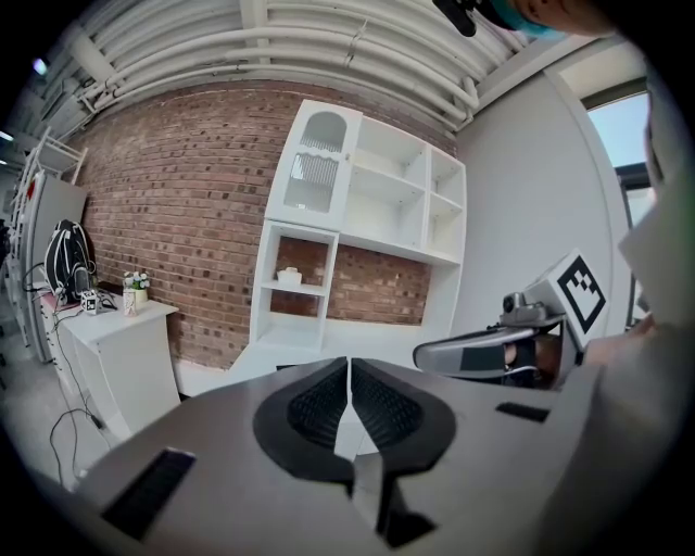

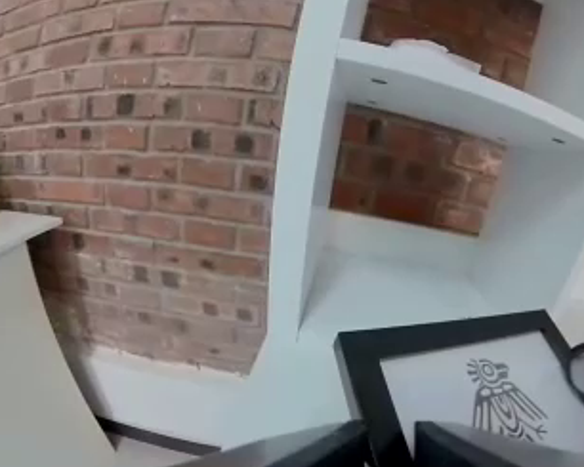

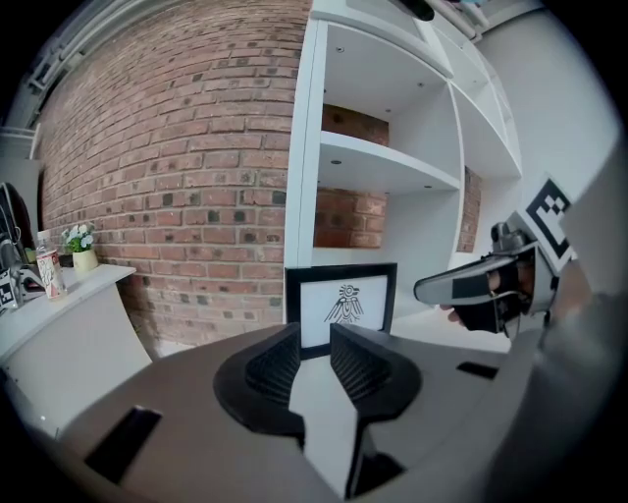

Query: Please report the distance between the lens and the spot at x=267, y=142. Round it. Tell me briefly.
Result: The spot at x=267, y=142 is at a depth of 38 cm.
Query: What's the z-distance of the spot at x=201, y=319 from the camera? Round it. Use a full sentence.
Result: The spot at x=201, y=319 has a depth from the camera of 48 cm.
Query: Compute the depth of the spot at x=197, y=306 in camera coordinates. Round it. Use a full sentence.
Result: The spot at x=197, y=306 appears at a camera distance of 46 cm.
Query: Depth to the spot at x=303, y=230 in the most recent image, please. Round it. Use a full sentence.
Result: The depth of the spot at x=303, y=230 in the most recent image is 15 cm.
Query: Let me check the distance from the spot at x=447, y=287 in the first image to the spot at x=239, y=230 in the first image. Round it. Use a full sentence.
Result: The real-world distance between the spot at x=447, y=287 in the first image and the spot at x=239, y=230 in the first image is approximately 124 cm.
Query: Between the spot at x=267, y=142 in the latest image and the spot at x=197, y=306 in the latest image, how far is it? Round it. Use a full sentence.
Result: The actual distance between the spot at x=197, y=306 in the latest image and the spot at x=267, y=142 in the latest image is close to 62 cm.
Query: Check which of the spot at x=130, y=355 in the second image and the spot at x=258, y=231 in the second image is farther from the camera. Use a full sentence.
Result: Between the spot at x=130, y=355 in the second image and the spot at x=258, y=231 in the second image, the one lying at greater depth is the spot at x=130, y=355 in the second image.
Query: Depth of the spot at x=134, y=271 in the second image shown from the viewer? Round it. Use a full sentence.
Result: The spot at x=134, y=271 in the second image shown has a depth from the camera of 67 cm.
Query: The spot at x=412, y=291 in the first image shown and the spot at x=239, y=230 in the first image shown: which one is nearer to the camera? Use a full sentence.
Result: Depth-wise, of the spot at x=412, y=291 in the first image shown and the spot at x=239, y=230 in the first image shown, the nearer is the spot at x=239, y=230 in the first image shown.
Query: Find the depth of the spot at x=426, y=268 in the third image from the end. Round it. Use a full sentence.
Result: The camera sees the spot at x=426, y=268 in the third image from the end at a depth of 110 cm.
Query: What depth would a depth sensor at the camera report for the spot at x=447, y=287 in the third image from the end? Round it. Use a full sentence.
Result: The estimated depth of the spot at x=447, y=287 in the third image from the end from the camera is 86 cm.
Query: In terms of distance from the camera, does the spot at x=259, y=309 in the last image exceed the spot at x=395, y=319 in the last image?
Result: Yes.
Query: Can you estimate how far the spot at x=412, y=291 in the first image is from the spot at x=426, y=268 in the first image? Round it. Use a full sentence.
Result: The spot at x=412, y=291 in the first image lies at a distance from the spot at x=426, y=268 in the first image of about 20 cm.
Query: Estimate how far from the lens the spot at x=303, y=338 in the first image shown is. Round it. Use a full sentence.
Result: The distance between the lens and the spot at x=303, y=338 in the first image shown is 73 cm.
